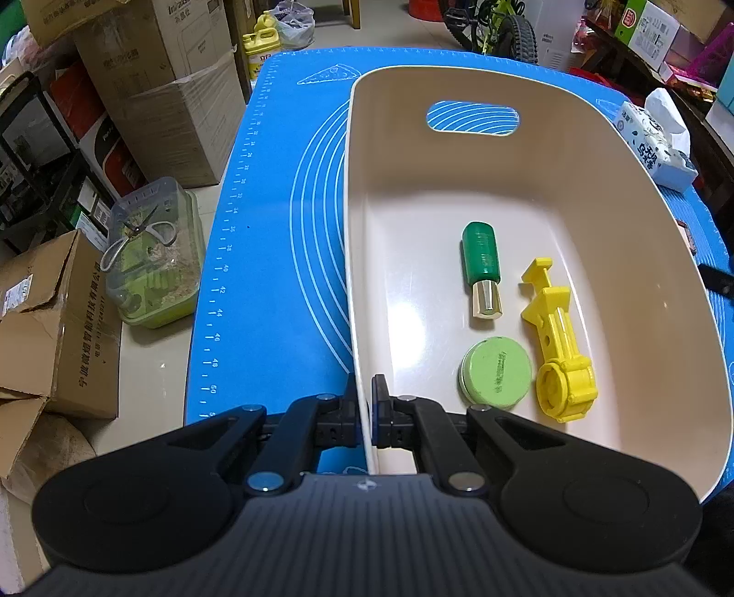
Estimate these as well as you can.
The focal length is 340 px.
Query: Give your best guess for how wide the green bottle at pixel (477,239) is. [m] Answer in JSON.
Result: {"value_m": 0.025}
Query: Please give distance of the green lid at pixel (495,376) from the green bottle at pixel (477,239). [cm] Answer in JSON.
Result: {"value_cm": 10.4}
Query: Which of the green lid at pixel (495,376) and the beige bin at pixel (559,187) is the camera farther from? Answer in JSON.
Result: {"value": "beige bin"}
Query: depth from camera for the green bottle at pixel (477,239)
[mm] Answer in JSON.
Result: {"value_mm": 248}
